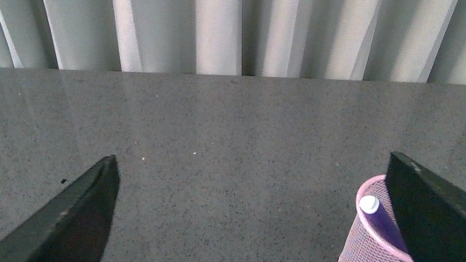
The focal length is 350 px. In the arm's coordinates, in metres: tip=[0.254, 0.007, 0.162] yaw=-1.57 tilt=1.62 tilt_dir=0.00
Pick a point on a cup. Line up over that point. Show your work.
Cup: pixel (370, 259)
Spot straight below the gripper: below the image
Error right in the image ≈ 0.120 m
Error up in the image ≈ 0.103 m
Image right, in the arm's axes = (cos(yaw), sin(yaw)) = (cos(-1.57), sin(-1.57)) = (0.001, -1.000)
Image up, in the arm's axes = (-sin(yaw), cos(yaw)) = (1.000, 0.001)
Move = error right × image right + error up × image up = 0.120 × (0.001, -1.000) + 0.103 × (1.000, 0.001) = (0.103, -0.120) m
Target = tip + move = (0.254, 0.007) + (0.103, -0.120) = (0.357, -0.113) m
Distance to move = √(0.103² + (-0.120)²) = 0.158 m
Lined up to begin with (within 0.02 m)? 0.158 ≥ 0.02, so no
